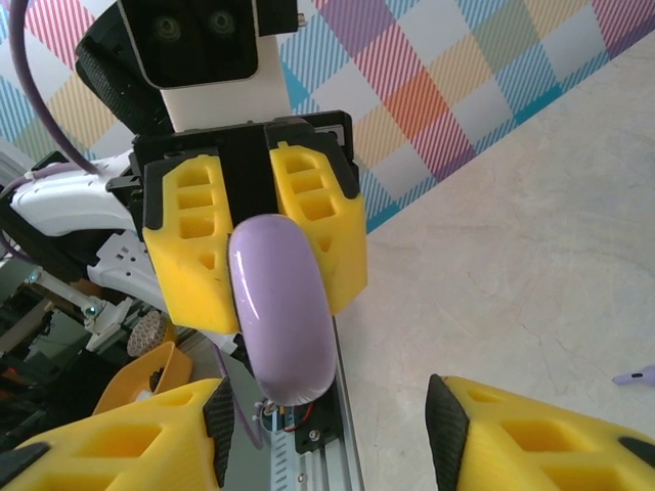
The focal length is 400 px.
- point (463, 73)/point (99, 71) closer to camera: point (99, 71)
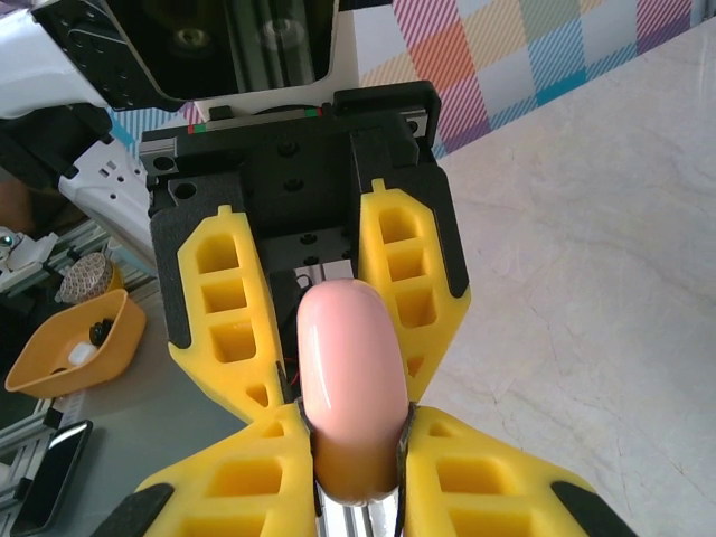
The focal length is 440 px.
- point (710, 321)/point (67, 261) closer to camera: point (710, 321)
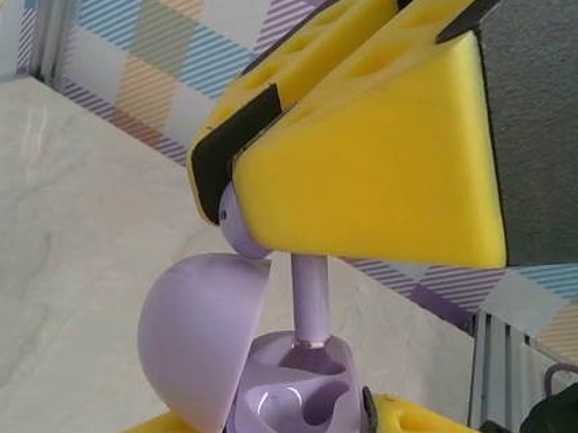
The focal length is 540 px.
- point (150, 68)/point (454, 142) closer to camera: point (454, 142)
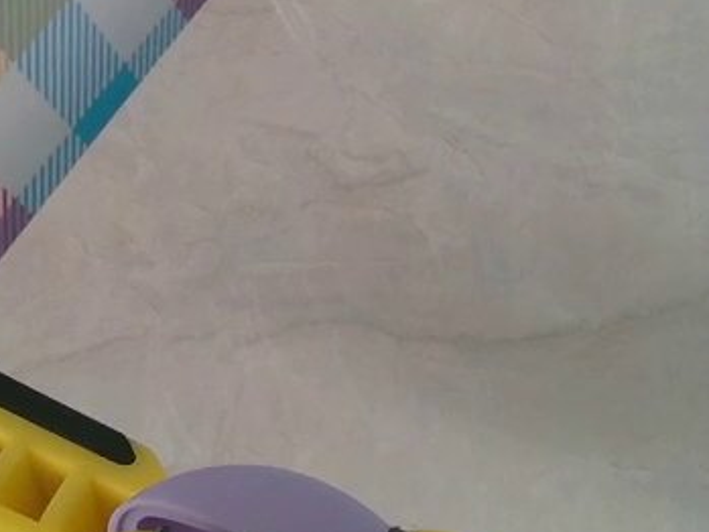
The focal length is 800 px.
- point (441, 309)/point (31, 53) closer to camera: point (441, 309)
